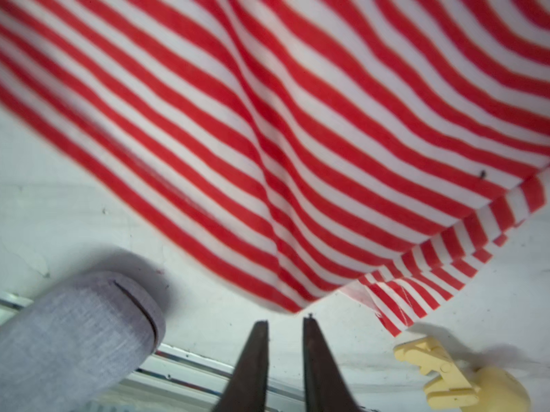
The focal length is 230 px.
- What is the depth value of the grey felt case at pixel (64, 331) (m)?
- Depth: 0.131 metres.
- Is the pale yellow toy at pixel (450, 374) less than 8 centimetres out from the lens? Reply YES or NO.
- NO
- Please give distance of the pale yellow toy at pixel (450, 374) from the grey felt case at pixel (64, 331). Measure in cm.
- I get 23.9 centimetres.
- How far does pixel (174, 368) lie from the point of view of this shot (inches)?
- Close to 7.6 inches.
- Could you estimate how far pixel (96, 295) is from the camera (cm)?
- That's 12.6 centimetres.
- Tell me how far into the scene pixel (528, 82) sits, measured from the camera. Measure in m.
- 0.085 metres or so.
